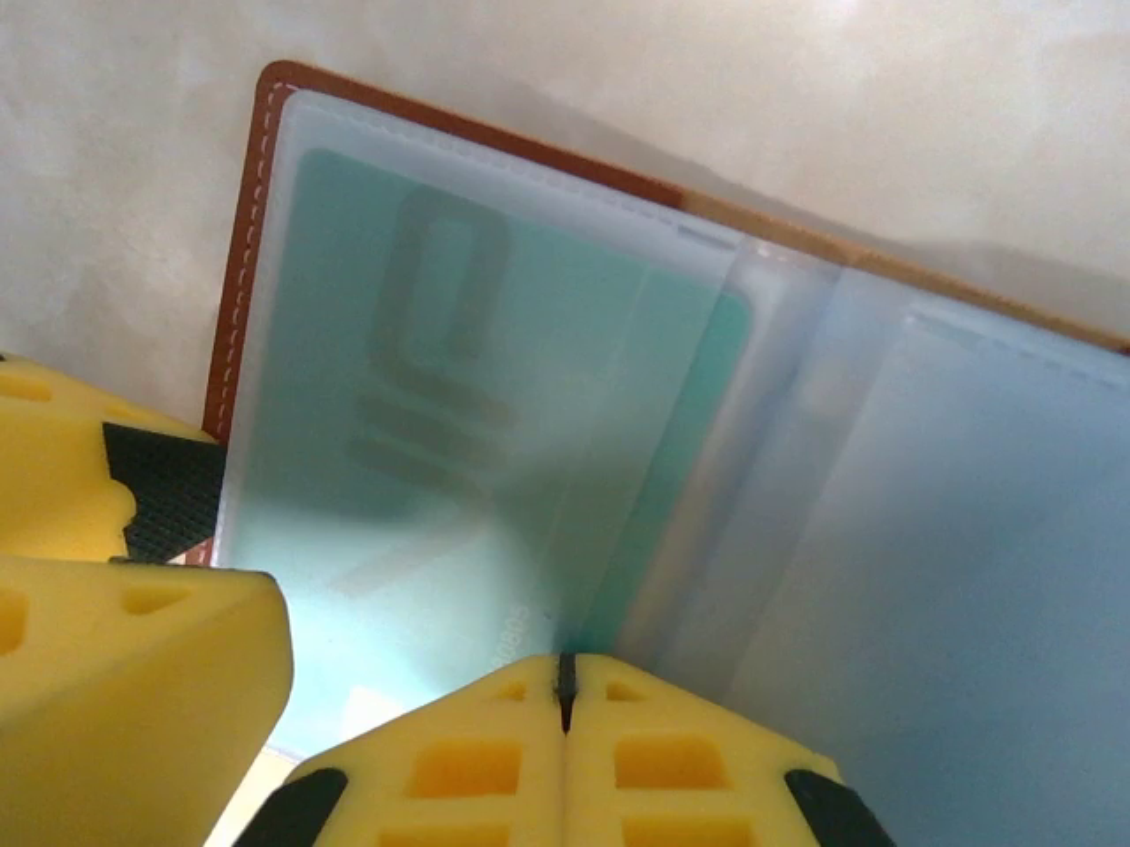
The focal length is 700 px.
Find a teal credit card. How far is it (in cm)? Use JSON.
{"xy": [481, 415], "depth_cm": 8.2}
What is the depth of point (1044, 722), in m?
0.068
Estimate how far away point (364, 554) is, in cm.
9.2
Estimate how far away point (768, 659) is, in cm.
7.5
